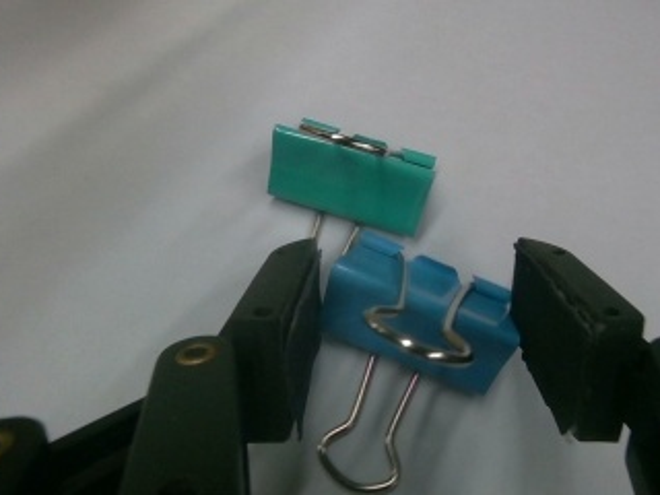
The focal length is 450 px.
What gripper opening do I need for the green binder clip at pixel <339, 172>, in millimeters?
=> ~21 mm
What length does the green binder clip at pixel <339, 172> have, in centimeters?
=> ~4.1 cm
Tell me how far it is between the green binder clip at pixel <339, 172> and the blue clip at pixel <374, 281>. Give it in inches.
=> ~1.5 in
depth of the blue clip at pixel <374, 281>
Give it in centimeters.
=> ~8.9 cm
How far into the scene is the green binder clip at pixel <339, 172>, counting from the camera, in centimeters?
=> ~11.6 cm
